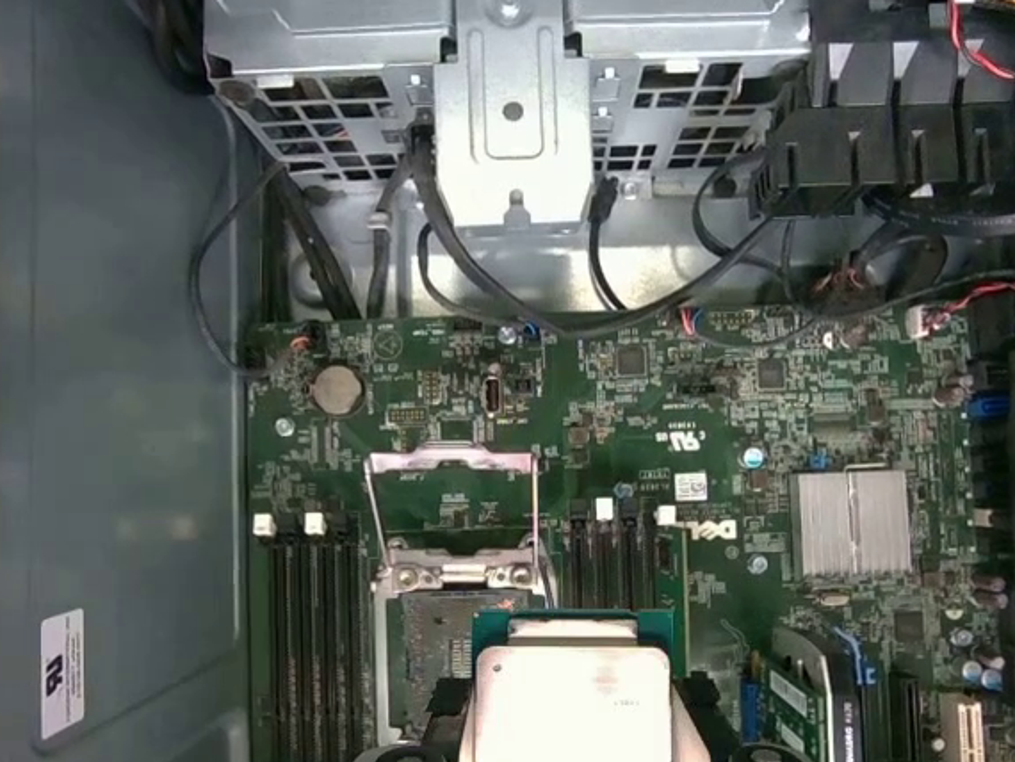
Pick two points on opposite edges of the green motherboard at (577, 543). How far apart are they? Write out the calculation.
Real size ≈ 29.2 cm
Edges: (255, 535), (974, 553)
Size in the image = sqrt((974 - 255)^2 + (553 - 535)^2) = 719 px
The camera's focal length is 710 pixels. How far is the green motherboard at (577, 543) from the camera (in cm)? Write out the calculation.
Distance = focal length * real size / size in the image = 710 * 29.2 / 719 = 28.8 cm
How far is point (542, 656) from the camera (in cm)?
15.3
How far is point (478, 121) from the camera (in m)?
0.22
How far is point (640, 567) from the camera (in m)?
0.29
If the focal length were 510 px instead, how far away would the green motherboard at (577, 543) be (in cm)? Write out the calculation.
Distance = focal length * real size / size in the image = 510 * 29.2 / 719 = 20.7 cm
